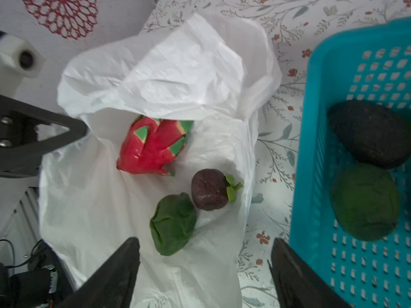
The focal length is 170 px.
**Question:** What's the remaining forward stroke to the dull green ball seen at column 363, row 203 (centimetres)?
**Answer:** 6.4 centimetres.

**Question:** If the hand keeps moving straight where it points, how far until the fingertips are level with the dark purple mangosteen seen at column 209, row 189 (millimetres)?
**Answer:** 128 millimetres.

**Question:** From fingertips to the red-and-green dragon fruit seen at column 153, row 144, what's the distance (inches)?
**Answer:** 8.1 inches.

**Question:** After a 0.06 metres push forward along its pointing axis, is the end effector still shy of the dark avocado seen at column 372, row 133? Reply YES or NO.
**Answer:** YES.

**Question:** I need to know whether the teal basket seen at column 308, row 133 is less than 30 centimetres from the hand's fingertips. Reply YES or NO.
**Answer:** YES.

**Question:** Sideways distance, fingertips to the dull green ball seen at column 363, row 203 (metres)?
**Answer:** 0.155 metres right.

